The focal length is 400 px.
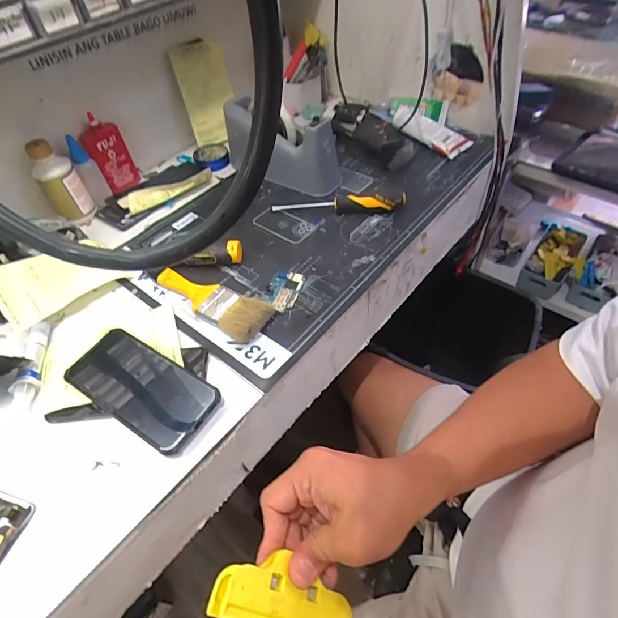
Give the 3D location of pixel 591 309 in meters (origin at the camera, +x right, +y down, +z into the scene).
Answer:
(0.711, 0.000, 0.998)

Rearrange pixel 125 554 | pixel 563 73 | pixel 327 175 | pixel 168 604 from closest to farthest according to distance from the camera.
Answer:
pixel 125 554 → pixel 327 175 → pixel 168 604 → pixel 563 73

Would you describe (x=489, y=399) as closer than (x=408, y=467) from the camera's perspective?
No

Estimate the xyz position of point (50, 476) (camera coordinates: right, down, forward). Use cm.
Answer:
(-24.5, 15.8, 38.2)

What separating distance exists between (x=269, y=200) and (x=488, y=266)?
0.794m

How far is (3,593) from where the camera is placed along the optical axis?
0.323 metres

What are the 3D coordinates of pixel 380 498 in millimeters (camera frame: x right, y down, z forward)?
(50, 132, 274)

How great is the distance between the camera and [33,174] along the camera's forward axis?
0.590 metres

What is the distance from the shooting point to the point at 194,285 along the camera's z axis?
1.673 feet

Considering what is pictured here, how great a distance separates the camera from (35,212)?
0.595 m

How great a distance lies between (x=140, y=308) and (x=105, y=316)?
0.041 metres

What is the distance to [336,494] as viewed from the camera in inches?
10.87

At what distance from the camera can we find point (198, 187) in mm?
684

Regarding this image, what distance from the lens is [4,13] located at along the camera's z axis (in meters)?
0.435

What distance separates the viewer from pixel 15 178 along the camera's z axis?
575 millimetres

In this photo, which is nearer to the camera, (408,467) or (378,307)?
(408,467)

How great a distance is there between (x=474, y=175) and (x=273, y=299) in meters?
0.378

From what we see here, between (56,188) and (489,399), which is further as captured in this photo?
(56,188)

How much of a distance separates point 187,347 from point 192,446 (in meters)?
0.118

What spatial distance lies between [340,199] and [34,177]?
1.451ft

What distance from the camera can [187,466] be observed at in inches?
14.94

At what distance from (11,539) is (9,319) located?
26.4 cm

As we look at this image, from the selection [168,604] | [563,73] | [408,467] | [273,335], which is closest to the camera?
[408,467]
